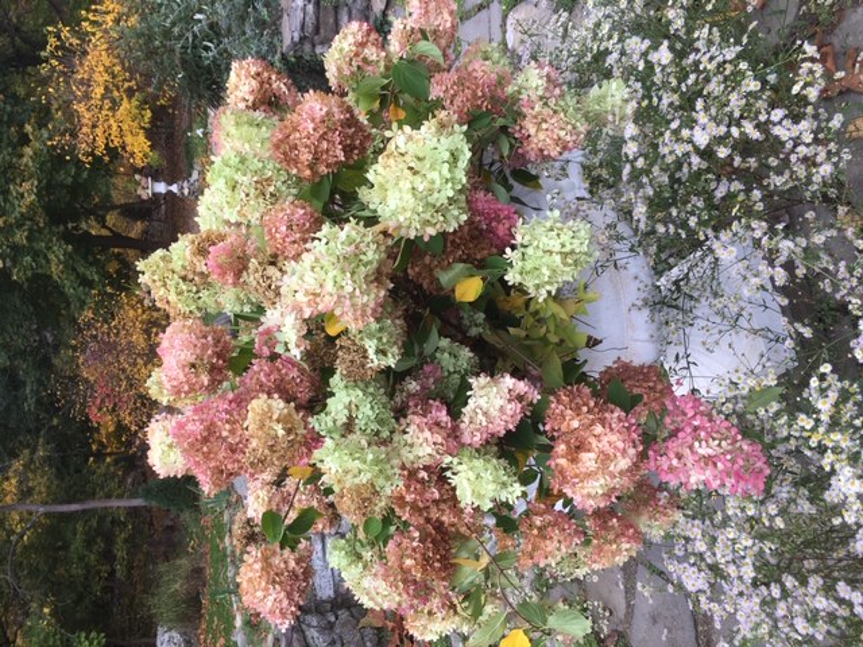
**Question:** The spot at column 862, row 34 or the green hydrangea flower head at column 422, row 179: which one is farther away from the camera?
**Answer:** The spot at column 862, row 34

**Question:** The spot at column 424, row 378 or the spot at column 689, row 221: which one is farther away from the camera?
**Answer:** The spot at column 689, row 221

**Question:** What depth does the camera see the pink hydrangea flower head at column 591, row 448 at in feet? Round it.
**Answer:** 4 ft

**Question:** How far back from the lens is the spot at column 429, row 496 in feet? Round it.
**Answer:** 4 ft

